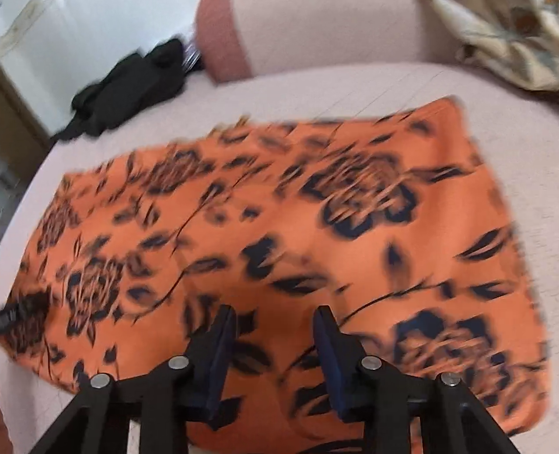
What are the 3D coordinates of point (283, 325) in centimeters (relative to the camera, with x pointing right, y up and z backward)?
(0.2, -4.9, -12.8)

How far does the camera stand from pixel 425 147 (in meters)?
0.172

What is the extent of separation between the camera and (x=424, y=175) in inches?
6.33

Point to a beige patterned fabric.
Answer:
(520,16)

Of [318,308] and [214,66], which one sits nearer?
[318,308]

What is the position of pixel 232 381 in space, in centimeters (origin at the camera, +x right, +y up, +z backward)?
(-2.3, -7.5, -11.3)

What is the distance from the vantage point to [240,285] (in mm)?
148

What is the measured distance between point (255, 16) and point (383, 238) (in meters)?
0.485

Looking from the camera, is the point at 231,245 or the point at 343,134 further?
the point at 343,134

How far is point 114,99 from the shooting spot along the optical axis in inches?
16.46

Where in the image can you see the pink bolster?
(310, 16)

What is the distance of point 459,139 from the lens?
0.163 meters

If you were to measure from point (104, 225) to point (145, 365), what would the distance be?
0.141 m

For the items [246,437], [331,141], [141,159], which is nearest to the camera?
[246,437]

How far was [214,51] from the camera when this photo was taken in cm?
45.2

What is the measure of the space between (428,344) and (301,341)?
0.203 feet

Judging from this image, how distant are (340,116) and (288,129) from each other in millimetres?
54

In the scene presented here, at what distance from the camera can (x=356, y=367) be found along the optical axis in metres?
0.073

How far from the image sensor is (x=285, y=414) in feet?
0.322
